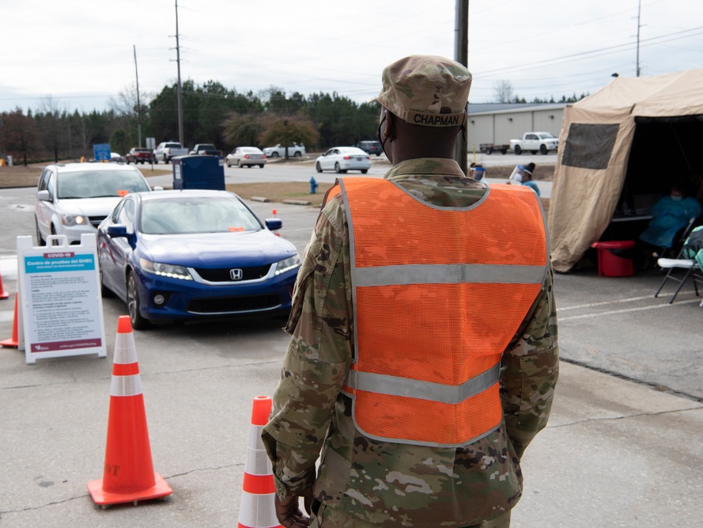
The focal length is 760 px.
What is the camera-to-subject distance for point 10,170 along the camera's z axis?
6067cm

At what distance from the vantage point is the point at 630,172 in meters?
13.7

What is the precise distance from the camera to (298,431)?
194 centimetres

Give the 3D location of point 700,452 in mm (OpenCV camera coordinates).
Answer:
(2325, 1255, 5117)

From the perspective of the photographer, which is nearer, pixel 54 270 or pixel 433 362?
pixel 433 362

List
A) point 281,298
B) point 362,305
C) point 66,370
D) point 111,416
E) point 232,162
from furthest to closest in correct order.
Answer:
point 232,162 → point 281,298 → point 66,370 → point 111,416 → point 362,305

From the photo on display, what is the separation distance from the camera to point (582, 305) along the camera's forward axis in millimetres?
9931

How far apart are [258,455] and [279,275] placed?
5335 millimetres

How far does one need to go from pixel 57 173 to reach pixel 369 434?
13.3 meters

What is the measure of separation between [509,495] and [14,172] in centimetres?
6182

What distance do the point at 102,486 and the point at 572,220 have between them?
32.3ft

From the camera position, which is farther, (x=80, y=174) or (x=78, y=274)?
(x=80, y=174)

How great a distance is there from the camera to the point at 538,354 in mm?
2155

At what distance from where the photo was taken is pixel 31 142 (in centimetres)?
7903

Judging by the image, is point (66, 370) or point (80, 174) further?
point (80, 174)

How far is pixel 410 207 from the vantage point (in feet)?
6.30

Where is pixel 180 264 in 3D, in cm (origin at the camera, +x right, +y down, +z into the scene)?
(-183, 1, 812)

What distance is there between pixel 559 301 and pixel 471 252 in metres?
8.61

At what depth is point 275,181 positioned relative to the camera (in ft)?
122

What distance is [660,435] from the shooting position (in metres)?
5.42

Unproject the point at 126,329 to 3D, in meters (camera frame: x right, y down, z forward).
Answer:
(-1.23, 0.36, 4.13)

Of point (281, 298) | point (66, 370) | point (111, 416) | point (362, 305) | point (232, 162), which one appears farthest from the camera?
point (232, 162)

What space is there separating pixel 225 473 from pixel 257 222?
17.7 feet
